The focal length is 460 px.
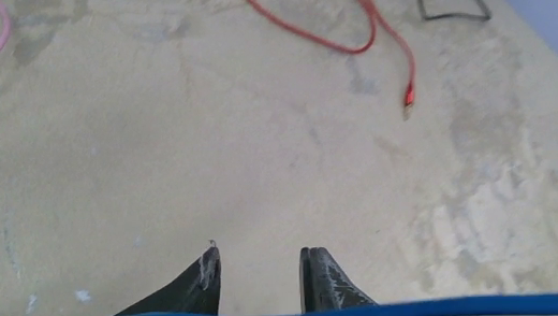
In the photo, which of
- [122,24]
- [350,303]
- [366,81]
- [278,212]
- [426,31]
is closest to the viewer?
[350,303]

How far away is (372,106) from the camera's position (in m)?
0.384

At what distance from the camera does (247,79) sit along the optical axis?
1.113 feet

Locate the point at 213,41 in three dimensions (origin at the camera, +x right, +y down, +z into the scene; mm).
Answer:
(-48, -85, 344)

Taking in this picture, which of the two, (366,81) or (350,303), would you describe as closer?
(350,303)

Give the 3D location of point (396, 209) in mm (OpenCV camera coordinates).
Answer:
(87, 38, 336)

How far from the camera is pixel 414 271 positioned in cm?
31.2

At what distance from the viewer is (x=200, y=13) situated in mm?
354

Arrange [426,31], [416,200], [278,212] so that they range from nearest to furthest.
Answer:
[278,212] < [416,200] < [426,31]

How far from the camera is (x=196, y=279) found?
4.40 inches

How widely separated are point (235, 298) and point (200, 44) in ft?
0.601

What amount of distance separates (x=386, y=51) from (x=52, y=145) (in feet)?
0.991

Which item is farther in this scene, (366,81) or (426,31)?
(426,31)

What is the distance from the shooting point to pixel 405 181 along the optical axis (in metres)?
0.354

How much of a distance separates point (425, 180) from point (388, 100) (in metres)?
0.078

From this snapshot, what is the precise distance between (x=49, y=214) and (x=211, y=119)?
0.115 metres

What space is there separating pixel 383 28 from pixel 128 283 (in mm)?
340

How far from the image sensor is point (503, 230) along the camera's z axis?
1.229ft

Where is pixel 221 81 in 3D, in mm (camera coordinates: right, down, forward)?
(-40, -53, 328)

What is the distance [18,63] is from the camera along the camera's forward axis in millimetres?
270

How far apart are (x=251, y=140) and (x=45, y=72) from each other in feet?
0.424

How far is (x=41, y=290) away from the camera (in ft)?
0.702
